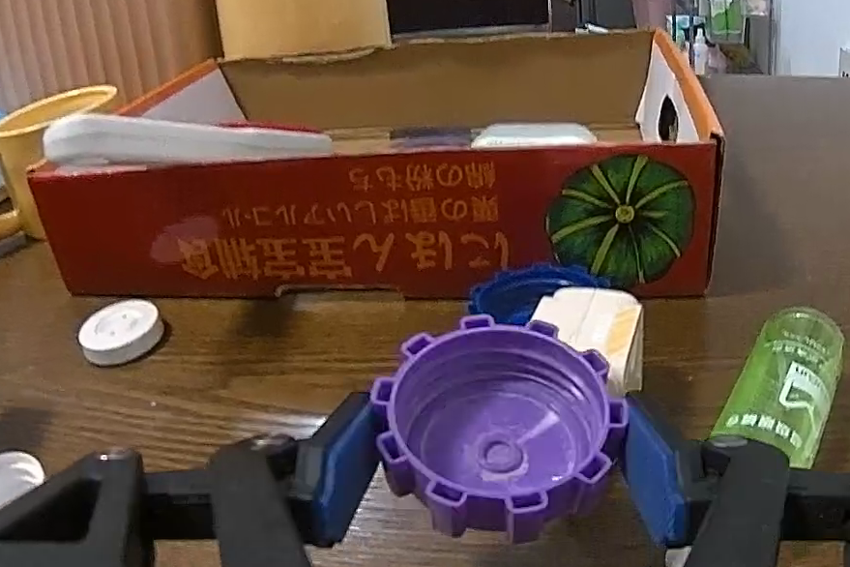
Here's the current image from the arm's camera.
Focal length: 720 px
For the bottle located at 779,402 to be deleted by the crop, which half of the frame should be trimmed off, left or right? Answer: Right
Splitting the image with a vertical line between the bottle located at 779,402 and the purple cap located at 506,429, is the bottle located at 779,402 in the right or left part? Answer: Right
